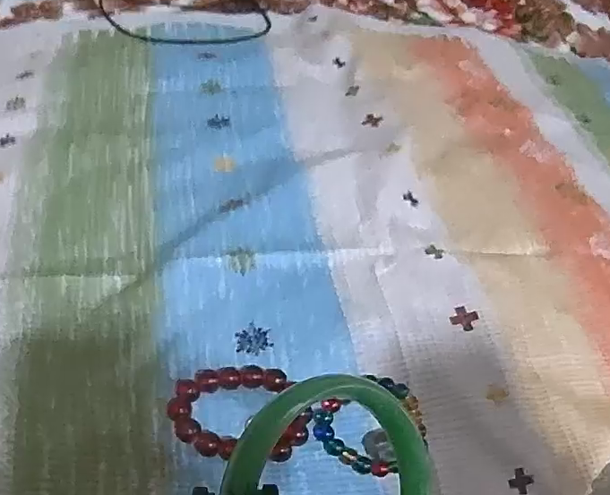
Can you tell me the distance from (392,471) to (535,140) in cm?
42.3

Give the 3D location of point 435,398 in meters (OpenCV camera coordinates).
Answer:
(0.080, 0.087, 0.316)

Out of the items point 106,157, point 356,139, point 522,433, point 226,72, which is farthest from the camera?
point 226,72

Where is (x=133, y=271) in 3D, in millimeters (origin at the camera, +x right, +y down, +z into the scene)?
(-112, 14, 350)

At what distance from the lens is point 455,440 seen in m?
0.298

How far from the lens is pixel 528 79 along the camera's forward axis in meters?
0.673

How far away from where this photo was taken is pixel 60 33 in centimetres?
58.0

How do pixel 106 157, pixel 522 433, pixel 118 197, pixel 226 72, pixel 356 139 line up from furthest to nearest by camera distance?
pixel 226 72 → pixel 356 139 → pixel 106 157 → pixel 118 197 → pixel 522 433

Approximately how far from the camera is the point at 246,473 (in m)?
0.111

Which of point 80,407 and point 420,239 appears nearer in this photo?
point 80,407

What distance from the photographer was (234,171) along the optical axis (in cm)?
43.5

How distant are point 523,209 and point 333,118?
0.188 m

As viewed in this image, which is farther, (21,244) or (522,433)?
(21,244)

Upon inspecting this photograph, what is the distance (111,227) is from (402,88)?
1.150ft

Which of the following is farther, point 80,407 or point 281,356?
point 281,356

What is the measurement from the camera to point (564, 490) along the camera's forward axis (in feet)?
0.928

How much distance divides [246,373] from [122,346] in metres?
0.076

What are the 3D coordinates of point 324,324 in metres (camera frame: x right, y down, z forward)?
(0.012, 0.048, 0.342)

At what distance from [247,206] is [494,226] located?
0.198 m

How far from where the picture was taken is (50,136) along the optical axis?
17.33 inches

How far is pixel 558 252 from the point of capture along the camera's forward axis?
431mm

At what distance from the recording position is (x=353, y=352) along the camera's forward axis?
33.1cm

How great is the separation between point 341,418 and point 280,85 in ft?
1.161
